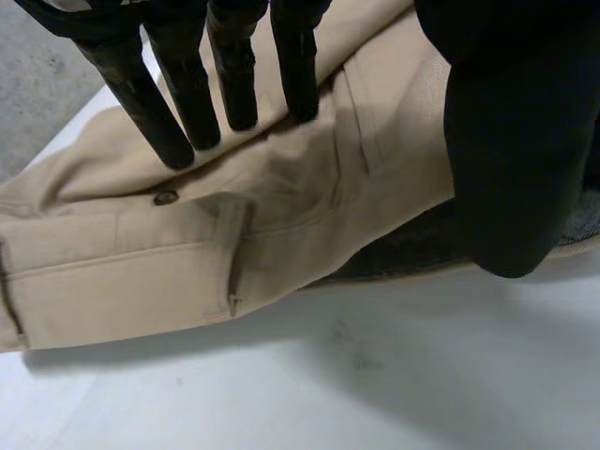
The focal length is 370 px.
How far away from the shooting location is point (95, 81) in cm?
66.7

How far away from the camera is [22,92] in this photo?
23.26 inches

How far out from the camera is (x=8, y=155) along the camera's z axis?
0.588 meters

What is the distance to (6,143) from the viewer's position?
0.584 m

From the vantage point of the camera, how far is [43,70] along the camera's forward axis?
607 mm

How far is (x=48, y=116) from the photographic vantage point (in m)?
0.621

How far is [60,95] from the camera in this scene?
629mm

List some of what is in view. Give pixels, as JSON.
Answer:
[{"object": "dark button", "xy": [166, 198]}]
